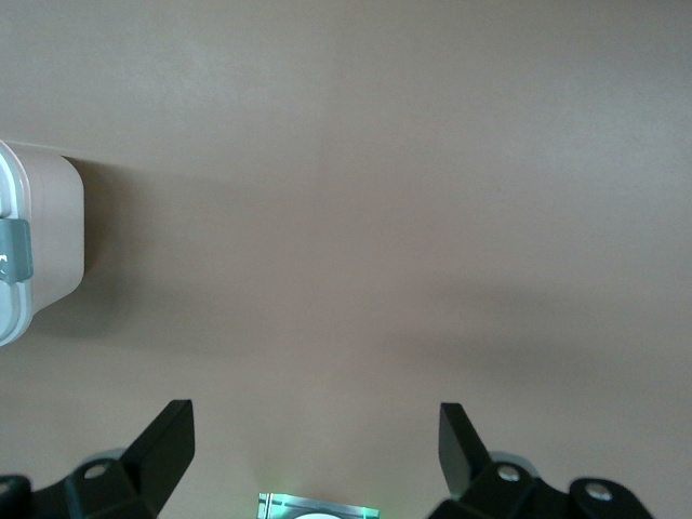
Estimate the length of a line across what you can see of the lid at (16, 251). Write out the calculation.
Physical span ≈ 19.2 cm
Edge pixels: (16, 157), (16, 337)
Span in the image = 337 − 157 = 180 px
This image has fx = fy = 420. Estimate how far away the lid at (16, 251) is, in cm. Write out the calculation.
Distance = focal length × physical span / span in the image = 420 × 19.2 / 180 = 44.8 cm
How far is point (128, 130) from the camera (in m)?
0.540
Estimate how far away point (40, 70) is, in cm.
52.5
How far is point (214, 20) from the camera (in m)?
0.507
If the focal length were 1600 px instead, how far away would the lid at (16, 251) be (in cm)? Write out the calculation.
Distance = focal length × physical span / span in the image = 1600 × 19.2 / 180 = 170.7 cm
